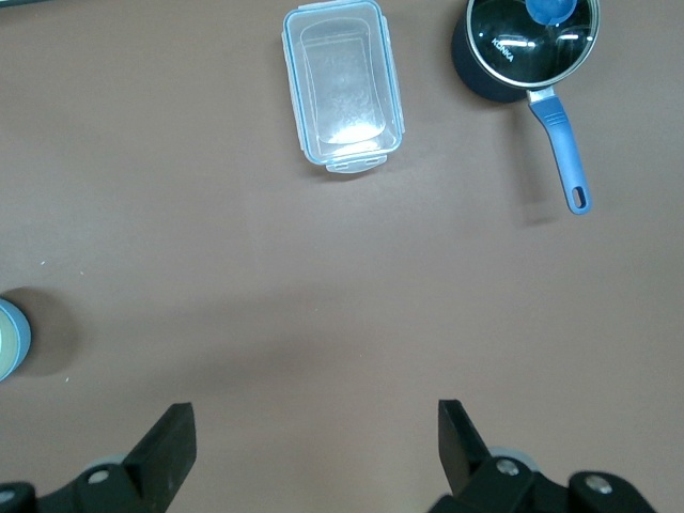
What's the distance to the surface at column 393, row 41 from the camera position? Around 0.607 m.
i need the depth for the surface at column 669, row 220 Around 0.635 m.
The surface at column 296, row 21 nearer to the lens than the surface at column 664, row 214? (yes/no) Yes.
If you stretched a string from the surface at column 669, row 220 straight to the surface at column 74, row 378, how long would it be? Around 0.954 m.
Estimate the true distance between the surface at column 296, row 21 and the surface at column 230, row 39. Around 0.117 m.
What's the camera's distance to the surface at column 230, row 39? Around 0.601 m.
